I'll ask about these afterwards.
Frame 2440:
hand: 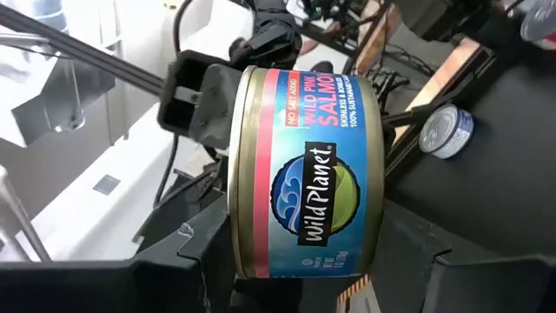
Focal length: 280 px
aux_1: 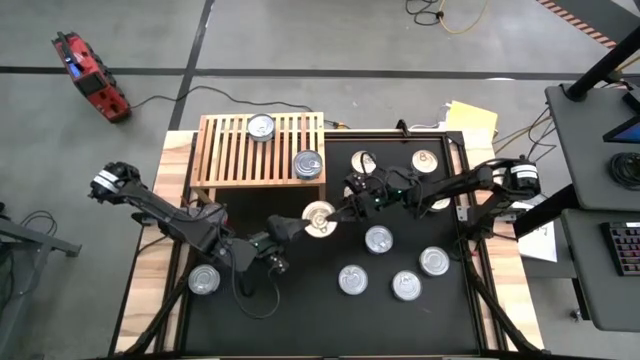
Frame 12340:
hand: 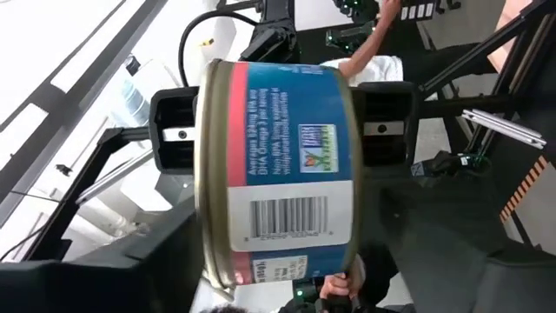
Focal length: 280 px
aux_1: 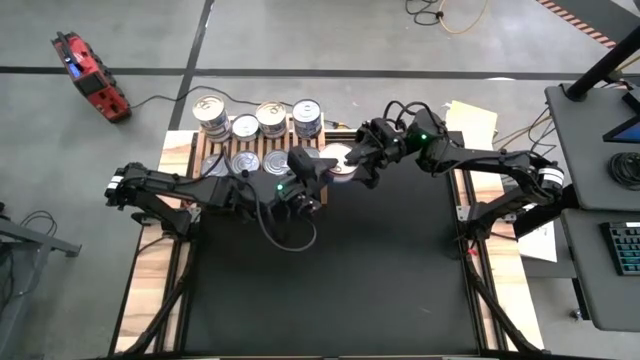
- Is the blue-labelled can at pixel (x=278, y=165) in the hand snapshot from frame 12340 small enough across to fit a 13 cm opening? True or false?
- true
